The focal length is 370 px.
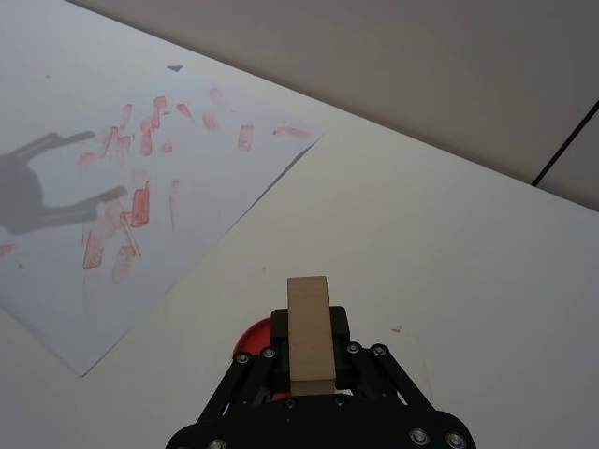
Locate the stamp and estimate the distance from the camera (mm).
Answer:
(309, 329), 149 mm

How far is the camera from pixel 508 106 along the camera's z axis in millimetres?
336

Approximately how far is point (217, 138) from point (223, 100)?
62mm

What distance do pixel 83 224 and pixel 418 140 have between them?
31.9cm

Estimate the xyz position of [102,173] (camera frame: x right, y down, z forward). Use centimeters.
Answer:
(-17.2, -4.5, 32.2)

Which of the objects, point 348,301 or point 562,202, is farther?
point 562,202

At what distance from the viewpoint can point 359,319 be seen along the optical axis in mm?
259

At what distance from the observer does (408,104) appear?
0.385 m

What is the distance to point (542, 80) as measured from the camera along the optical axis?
30.9cm

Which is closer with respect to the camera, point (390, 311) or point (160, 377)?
point (160, 377)

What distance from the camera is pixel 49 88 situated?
0.388m

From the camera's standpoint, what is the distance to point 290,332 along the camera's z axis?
149 millimetres

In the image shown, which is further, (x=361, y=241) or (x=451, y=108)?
(x=451, y=108)

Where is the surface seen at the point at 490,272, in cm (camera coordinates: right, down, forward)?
(15.3, 3.8, 29.2)

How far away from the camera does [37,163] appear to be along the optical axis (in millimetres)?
323

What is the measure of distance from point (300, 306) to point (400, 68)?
11.78 inches

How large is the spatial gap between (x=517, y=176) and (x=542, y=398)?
0.226 meters

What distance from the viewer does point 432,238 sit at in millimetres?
308
